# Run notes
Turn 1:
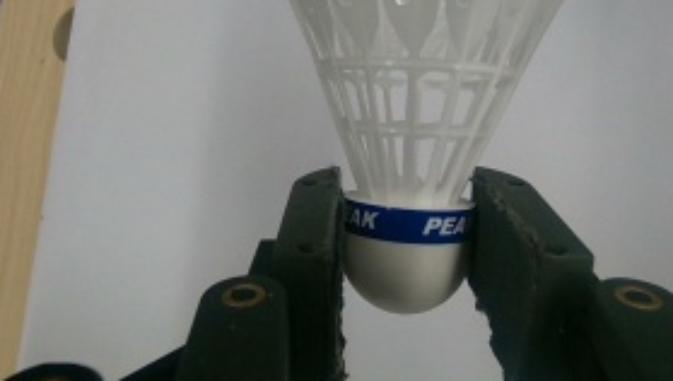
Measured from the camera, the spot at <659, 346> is 0.059 m away.
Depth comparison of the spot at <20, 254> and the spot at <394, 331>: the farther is the spot at <20, 254>.
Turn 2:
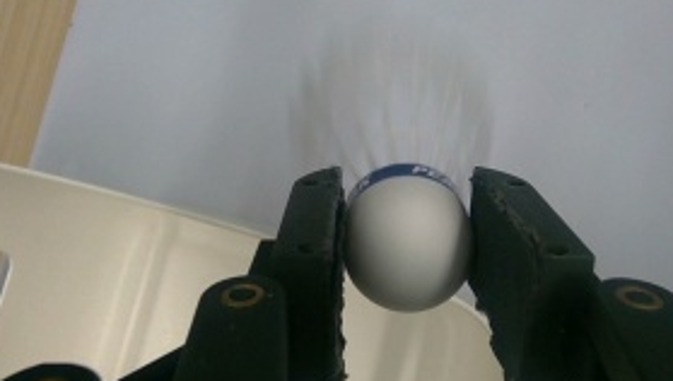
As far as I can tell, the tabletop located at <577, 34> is 0.319 m from the camera.
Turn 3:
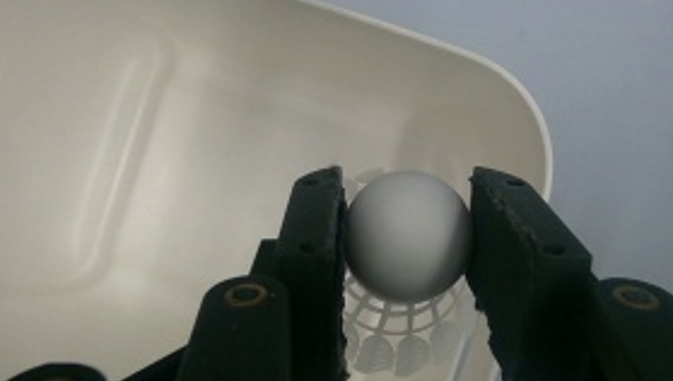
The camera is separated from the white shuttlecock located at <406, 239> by 0.096 m.
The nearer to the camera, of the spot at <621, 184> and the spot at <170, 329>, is the spot at <621, 184>.
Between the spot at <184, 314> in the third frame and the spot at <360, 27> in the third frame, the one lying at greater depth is the spot at <184, 314> in the third frame.
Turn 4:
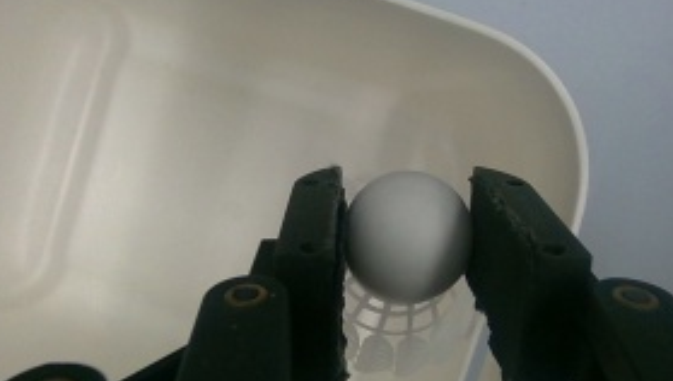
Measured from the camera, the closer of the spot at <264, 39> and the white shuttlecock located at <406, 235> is the white shuttlecock located at <406, 235>.
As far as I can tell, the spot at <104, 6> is 0.273 m from the camera.
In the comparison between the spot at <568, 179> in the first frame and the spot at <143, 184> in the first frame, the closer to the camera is the spot at <568, 179> in the first frame.
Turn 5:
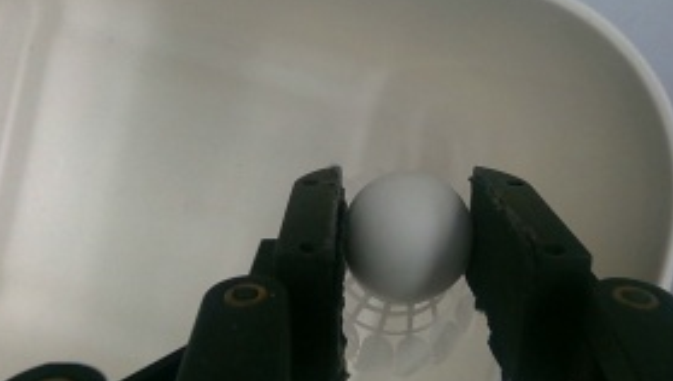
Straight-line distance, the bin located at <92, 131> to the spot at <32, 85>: 0.035 m.
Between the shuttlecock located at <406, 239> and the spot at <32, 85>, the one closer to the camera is the shuttlecock located at <406, 239>.
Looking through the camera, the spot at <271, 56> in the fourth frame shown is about 0.274 m away.
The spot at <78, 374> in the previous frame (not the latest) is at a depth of 0.061 m.
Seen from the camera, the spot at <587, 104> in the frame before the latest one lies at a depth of 0.257 m.
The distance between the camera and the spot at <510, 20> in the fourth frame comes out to 0.262 m.
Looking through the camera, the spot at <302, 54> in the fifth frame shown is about 0.230 m away.
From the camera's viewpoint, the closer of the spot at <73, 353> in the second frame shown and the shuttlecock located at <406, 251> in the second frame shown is the shuttlecock located at <406, 251> in the second frame shown.
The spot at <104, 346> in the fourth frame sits 0.298 m from the camera.
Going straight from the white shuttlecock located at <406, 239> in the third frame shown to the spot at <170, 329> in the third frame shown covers 0.275 m.
